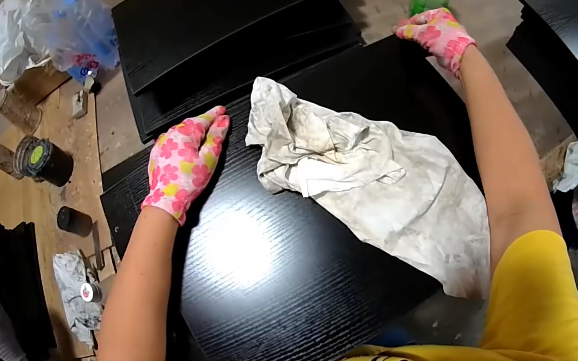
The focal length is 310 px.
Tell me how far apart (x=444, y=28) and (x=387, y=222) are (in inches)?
9.96

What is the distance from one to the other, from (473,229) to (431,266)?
2.66 inches

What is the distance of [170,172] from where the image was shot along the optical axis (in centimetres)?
31.8

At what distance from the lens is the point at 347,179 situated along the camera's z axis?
12.93 inches

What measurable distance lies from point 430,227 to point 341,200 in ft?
0.348

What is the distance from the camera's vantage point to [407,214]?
0.312m

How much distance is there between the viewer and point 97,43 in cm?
57.4

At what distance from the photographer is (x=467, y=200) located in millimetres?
311

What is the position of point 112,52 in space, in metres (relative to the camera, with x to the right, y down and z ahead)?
(-0.452, -0.311, 0.638)

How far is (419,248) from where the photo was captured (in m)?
0.309

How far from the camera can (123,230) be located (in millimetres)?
365

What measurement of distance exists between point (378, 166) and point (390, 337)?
408 millimetres

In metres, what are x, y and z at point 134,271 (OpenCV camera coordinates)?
(-0.159, 0.094, 0.280)

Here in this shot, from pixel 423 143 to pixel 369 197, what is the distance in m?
0.084

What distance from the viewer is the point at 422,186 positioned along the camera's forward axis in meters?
0.312

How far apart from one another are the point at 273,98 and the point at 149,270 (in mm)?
223

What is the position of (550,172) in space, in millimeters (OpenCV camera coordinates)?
(548, -8, 480)

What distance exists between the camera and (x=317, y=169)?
333mm
